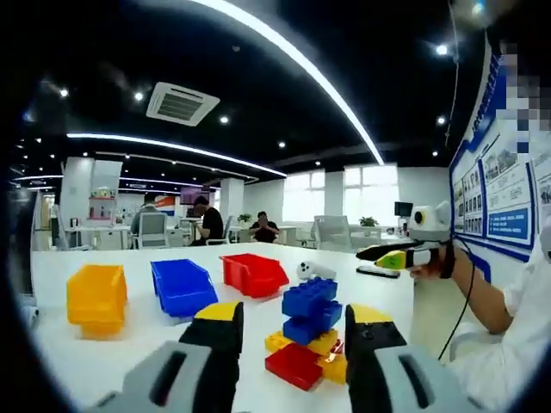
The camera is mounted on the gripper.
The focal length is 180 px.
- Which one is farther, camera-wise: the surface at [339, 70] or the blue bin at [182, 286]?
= surface at [339, 70]
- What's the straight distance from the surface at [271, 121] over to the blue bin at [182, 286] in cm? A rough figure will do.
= 332
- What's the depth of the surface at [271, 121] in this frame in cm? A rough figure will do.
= 302
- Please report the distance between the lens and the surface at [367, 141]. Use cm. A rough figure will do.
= 308
